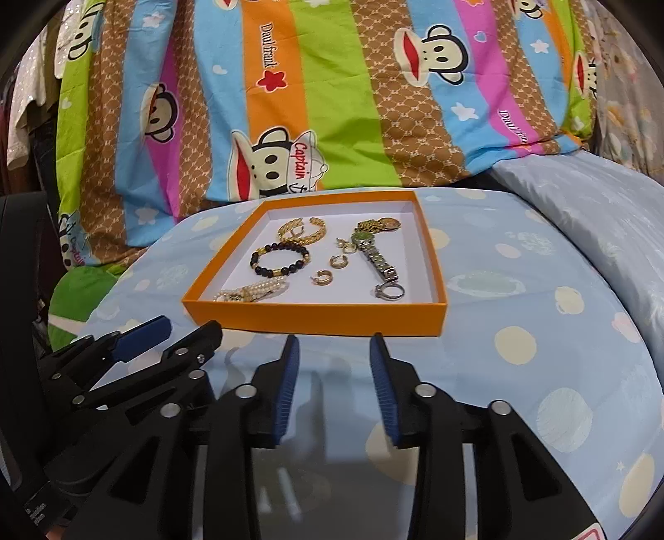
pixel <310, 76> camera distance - 44 centimeters
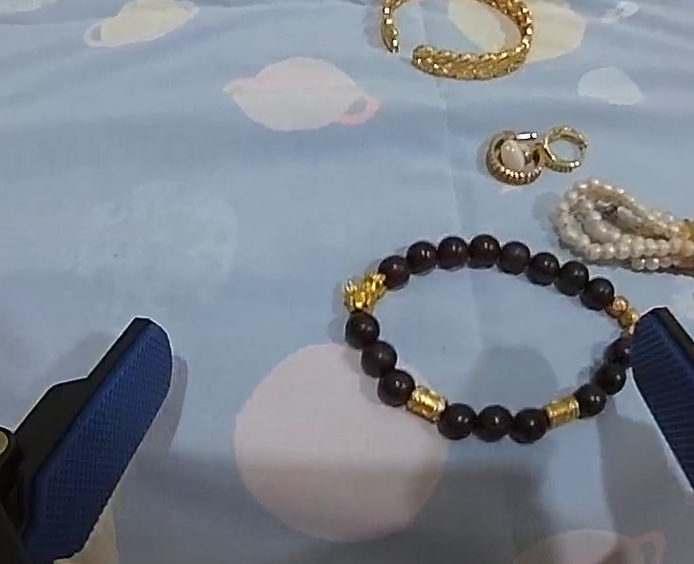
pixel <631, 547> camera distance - 11 centimeters
